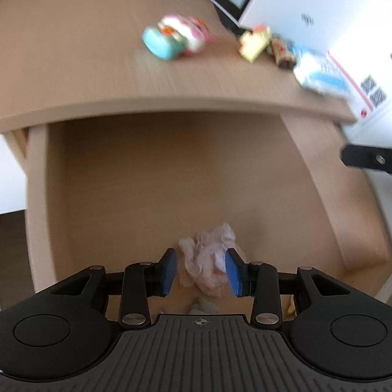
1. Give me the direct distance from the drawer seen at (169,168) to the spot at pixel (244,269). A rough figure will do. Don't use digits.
Eight inches
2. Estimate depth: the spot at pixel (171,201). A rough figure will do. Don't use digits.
Eleven inches
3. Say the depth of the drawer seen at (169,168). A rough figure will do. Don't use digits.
Twelve inches
